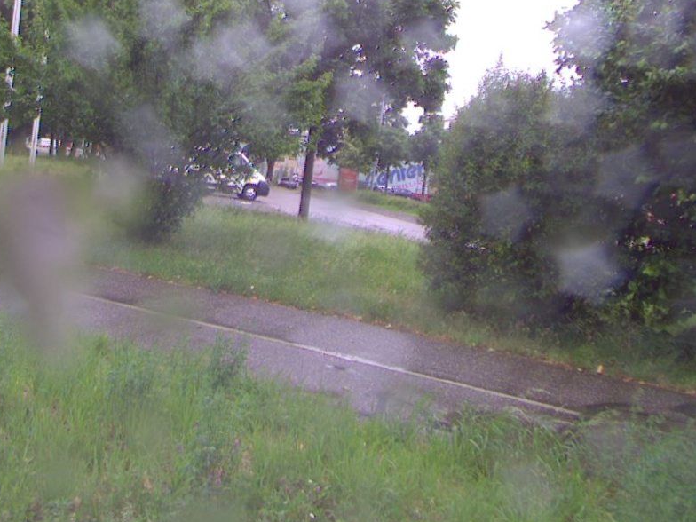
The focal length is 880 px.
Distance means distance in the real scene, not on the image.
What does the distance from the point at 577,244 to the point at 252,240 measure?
573 centimetres

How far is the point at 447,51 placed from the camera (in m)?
19.5

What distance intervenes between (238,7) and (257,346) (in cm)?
568

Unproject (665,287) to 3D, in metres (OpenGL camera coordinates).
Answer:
(3.12, -0.23, -9.41)

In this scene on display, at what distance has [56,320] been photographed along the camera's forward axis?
7.59m

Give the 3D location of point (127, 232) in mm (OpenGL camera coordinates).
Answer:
(-3492, 426, -13503)

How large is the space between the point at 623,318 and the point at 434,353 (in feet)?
9.93

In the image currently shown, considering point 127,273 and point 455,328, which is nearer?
point 455,328

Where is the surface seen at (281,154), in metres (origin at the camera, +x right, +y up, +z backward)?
(-0.99, 1.51, -12.83)

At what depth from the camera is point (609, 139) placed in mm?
9568

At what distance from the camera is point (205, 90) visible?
45.4 feet

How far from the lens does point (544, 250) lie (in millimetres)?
9794

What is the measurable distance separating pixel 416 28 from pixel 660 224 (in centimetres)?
1060

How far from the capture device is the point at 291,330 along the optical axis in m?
8.76

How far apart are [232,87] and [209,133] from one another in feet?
3.43

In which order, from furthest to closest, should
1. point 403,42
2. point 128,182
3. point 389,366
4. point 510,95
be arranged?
point 403,42 → point 128,182 → point 510,95 → point 389,366

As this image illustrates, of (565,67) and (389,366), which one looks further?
(565,67)

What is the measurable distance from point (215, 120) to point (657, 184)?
6055 millimetres

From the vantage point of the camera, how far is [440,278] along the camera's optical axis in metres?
10.6

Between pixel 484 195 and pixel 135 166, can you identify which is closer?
pixel 484 195

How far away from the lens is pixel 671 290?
9.20 m

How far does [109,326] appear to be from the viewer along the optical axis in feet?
25.0

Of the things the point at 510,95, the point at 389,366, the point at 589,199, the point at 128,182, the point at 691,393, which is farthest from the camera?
the point at 128,182
